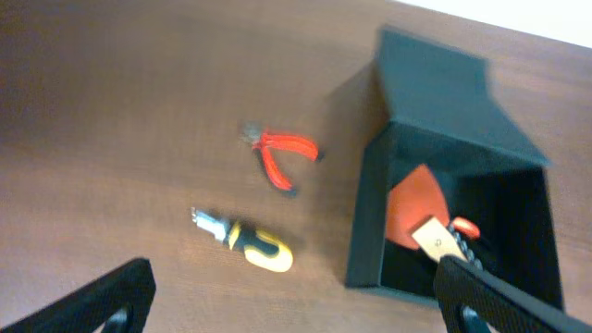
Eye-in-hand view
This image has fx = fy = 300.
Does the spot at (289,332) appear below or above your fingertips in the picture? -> Below.
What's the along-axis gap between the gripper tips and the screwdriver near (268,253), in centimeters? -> About 16.6 centimeters.
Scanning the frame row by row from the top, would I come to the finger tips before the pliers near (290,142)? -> No.
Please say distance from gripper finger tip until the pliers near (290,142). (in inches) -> roughly 11.5 inches
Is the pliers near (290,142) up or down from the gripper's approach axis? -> Down.
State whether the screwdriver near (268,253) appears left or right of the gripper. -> left
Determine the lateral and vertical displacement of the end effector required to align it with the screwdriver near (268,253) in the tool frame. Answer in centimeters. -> Left: 2.9 centimeters and down: 14.3 centimeters.
